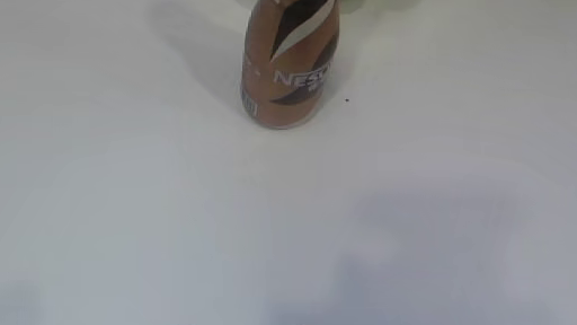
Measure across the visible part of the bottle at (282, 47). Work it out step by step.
Actual span ≈ 5.5 cm
Opposite edges: (245, 43), (333, 54)
Span in the image = √((333 - 245)² + (54 - 43)²) = 89 px
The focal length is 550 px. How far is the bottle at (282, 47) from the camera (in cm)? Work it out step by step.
Distance = focal length × actual span / span in the image = 550 × 5.5 / 89 = 34.0 cm
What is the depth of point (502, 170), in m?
0.400
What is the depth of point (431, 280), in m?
0.365
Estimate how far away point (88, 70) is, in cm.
41.6
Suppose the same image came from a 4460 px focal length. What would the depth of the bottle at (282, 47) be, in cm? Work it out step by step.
Distance = focal length × actual span / span in the image = 4460 × 5.5 / 89 = 275.6 cm
